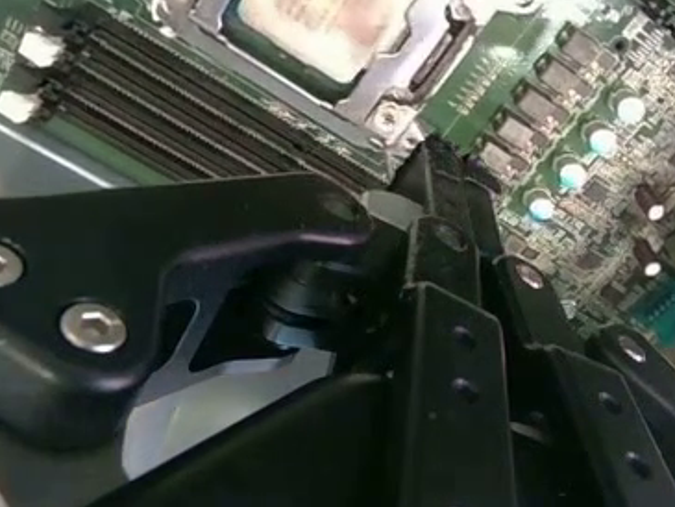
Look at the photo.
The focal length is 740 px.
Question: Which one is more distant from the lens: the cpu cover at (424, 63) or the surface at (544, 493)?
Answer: The cpu cover at (424, 63)

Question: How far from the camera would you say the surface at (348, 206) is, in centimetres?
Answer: 11.3 centimetres

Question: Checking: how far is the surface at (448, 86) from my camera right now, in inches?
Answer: 8.6 inches

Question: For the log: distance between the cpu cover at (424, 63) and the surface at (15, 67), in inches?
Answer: 4.6 inches

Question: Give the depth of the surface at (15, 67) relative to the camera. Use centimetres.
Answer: 21.1 centimetres

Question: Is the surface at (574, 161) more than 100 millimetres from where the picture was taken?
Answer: Yes

